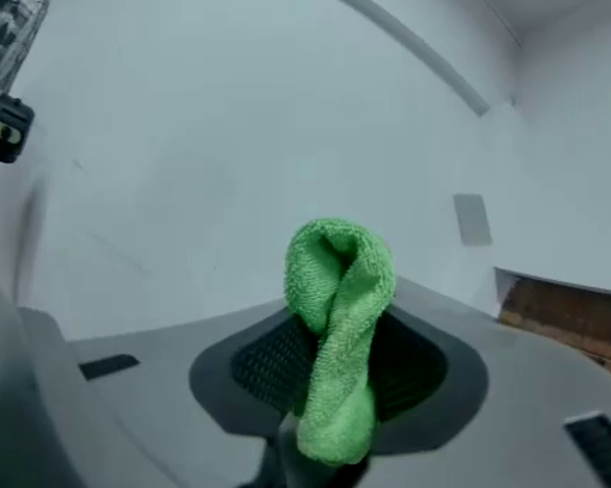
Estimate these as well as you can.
Operator: If I'm looking through this camera, how far away is point (435, 104) in metres?
Robot: The camera is separated from point (435, 104) by 0.655 m.
Operator: How far is point (435, 104) away from point (473, 207) in metres?
Robot: Going straight from point (435, 104) to point (473, 207) covers 0.467 m.
Operator: Point (310, 27): less than 0.29 m from camera? True or false?
Robot: false
